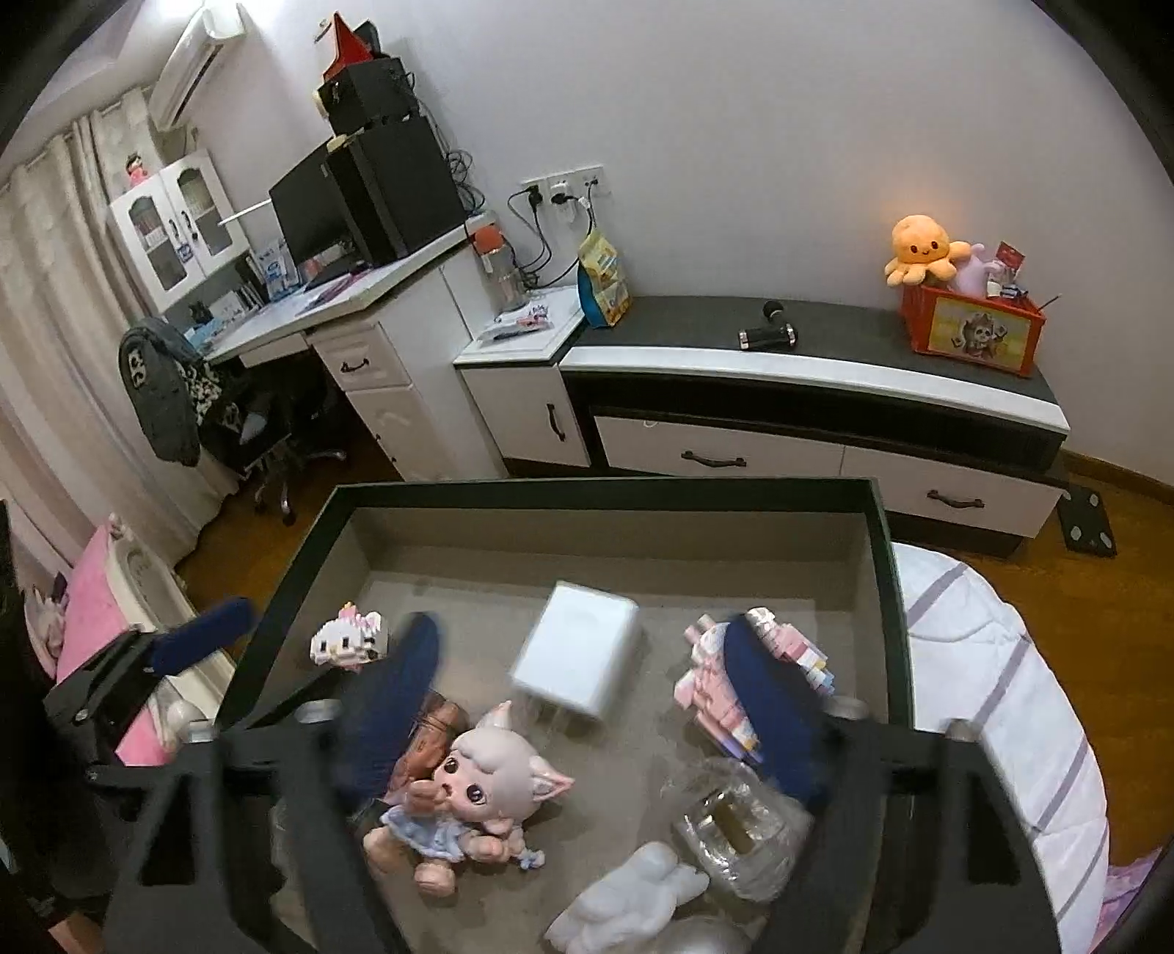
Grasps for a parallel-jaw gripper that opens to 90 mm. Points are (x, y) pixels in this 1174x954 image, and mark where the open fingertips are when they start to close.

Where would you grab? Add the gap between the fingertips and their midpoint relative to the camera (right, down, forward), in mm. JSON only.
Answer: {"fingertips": [[512, 638], [666, 676]], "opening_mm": 74, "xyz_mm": [3, 67, 189]}

